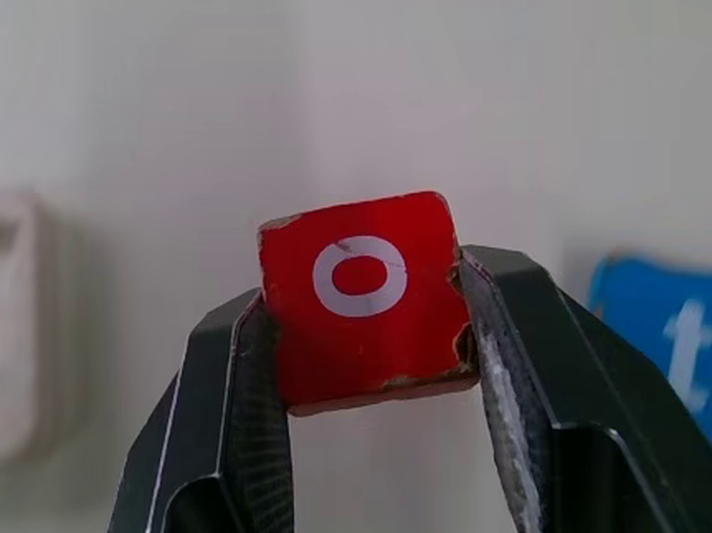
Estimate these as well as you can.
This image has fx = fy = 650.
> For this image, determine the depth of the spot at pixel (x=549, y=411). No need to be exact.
66 millimeters
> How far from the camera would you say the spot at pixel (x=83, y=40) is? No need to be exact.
144 millimeters
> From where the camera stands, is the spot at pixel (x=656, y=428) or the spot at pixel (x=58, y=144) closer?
The spot at pixel (x=656, y=428)
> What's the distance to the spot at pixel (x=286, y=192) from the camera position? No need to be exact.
127 millimeters
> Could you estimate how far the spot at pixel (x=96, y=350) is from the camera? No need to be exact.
119 millimeters
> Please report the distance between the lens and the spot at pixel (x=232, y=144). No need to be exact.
134 millimeters
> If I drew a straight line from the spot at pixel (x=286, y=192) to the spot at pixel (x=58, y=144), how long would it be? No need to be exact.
52 millimeters
